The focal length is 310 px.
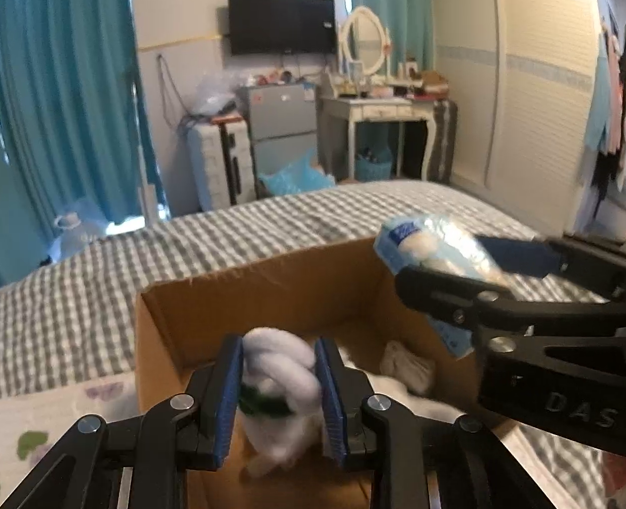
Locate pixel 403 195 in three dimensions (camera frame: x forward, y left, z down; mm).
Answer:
(544, -166, -108)

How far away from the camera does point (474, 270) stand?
0.422 feet

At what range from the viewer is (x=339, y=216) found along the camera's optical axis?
1.598ft

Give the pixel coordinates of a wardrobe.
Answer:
[519, 79]

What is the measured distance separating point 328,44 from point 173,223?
6.314 feet

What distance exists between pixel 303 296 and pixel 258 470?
0.15 metres

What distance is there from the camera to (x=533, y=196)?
180.1 centimetres

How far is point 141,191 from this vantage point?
168.8cm

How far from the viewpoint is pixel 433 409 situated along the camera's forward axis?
194 millimetres

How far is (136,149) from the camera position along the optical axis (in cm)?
162.7

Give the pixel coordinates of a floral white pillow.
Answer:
(2,441)

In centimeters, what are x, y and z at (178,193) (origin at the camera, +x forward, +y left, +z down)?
(189.2, 87.9, -41.5)

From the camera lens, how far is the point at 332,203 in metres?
0.52

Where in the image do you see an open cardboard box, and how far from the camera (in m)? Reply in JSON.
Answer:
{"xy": [228, 300], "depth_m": 0.225}

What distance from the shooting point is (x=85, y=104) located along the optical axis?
131.7 cm

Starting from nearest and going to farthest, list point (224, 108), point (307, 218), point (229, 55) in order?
point (307, 218) < point (224, 108) < point (229, 55)

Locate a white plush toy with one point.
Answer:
[278,381]

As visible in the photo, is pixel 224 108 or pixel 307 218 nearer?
pixel 307 218

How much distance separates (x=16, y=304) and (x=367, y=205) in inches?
22.71

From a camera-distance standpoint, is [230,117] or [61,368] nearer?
[61,368]

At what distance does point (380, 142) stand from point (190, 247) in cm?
214.0
